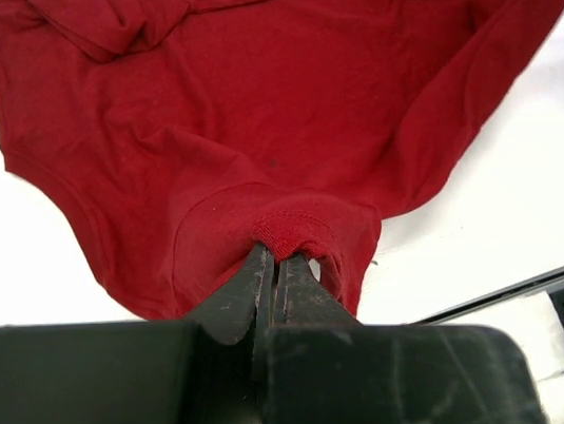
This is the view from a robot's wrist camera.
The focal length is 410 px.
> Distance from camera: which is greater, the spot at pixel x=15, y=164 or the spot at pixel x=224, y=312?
The spot at pixel x=15, y=164 is farther.
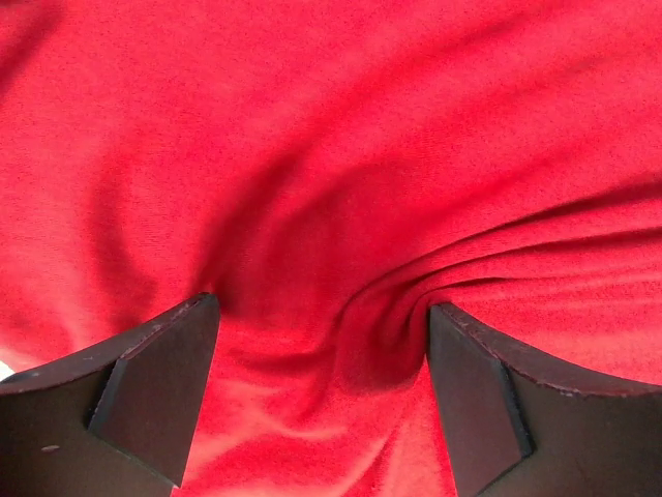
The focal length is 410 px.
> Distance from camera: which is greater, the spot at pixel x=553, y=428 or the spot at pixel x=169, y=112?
The spot at pixel x=169, y=112 is farther.
